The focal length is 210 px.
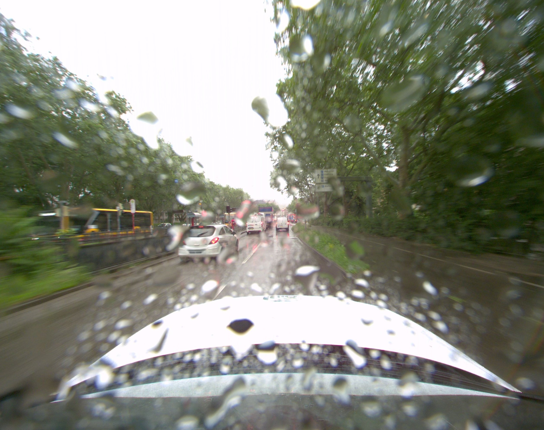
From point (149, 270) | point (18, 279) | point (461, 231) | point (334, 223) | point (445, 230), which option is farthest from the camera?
point (334, 223)

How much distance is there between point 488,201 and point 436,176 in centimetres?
314

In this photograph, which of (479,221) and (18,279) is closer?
(18,279)

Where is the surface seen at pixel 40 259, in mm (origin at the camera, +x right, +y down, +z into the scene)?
(-5884, 1104, 5465)

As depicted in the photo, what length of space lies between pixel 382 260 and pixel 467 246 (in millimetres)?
3550

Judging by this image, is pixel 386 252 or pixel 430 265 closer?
pixel 430 265

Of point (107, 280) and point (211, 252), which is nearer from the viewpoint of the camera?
point (107, 280)

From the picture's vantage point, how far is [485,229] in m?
7.20

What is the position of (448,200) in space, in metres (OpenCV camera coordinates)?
(7.47, -0.61, 8.70)

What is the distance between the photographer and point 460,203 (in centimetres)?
732

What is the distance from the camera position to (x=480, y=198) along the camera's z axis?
27.9ft

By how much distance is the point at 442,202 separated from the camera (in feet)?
28.8

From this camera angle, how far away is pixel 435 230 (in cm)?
929

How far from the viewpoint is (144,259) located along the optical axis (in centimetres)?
803

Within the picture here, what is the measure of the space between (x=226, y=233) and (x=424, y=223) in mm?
9560

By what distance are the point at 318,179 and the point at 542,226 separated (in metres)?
12.8

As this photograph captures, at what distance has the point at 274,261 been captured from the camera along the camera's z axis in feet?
127

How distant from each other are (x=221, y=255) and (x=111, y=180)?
130 feet

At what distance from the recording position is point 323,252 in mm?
8911

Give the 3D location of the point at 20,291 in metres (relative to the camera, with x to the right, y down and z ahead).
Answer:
(-5.46, 1.64, 4.68)

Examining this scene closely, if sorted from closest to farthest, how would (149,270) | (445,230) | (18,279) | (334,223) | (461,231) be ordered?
(18,279)
(149,270)
(461,231)
(445,230)
(334,223)

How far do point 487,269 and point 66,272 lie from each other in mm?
10694

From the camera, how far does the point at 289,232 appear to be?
2677 cm
